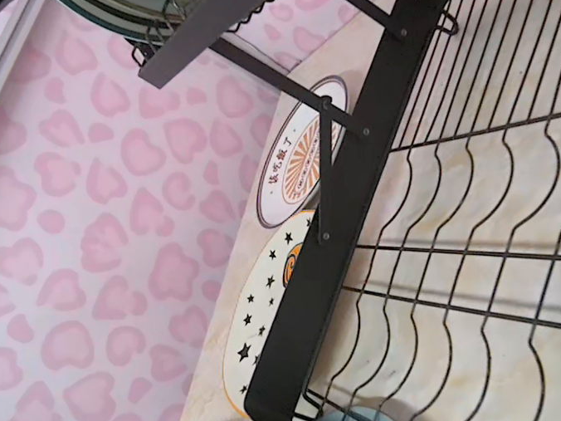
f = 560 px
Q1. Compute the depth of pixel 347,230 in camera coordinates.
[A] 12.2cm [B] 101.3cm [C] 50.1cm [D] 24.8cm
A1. [C]

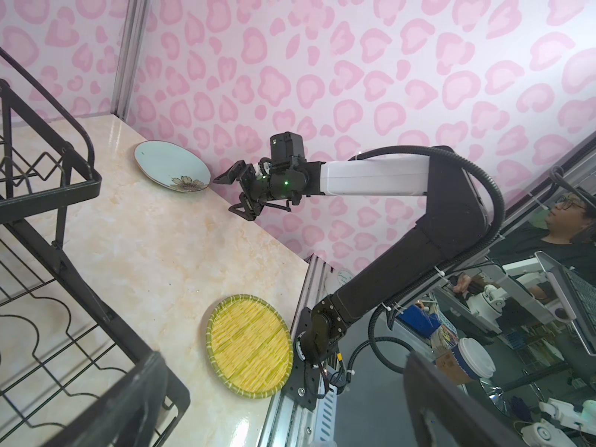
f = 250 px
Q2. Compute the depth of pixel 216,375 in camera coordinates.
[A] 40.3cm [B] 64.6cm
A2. [A]

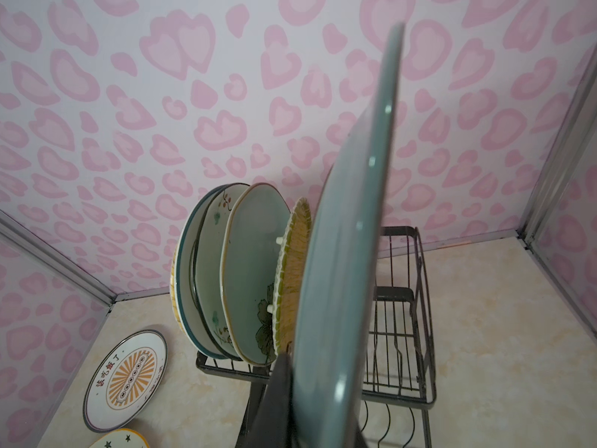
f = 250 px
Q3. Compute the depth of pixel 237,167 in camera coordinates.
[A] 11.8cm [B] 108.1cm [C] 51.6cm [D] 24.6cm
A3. [C]

